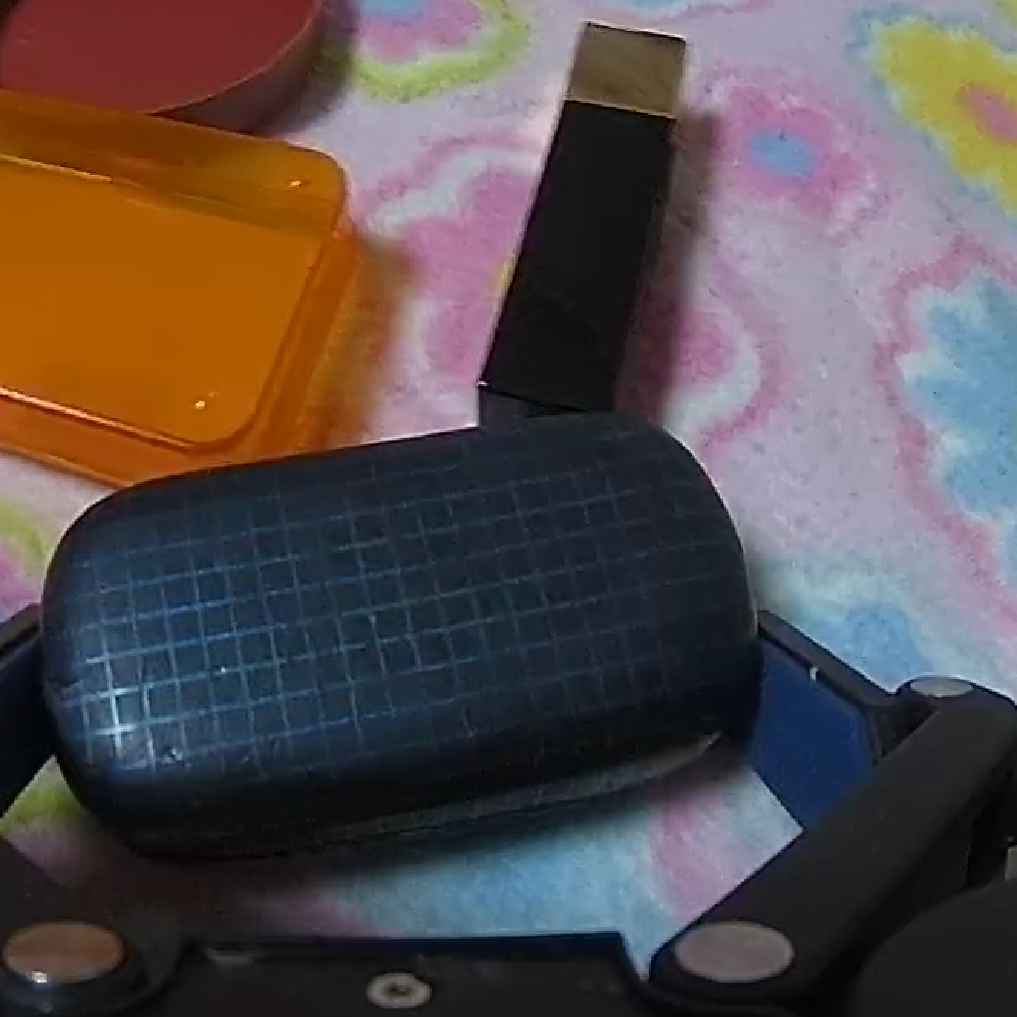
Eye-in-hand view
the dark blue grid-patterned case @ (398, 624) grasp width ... 4 centimetres
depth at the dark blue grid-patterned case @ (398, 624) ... 11 centimetres
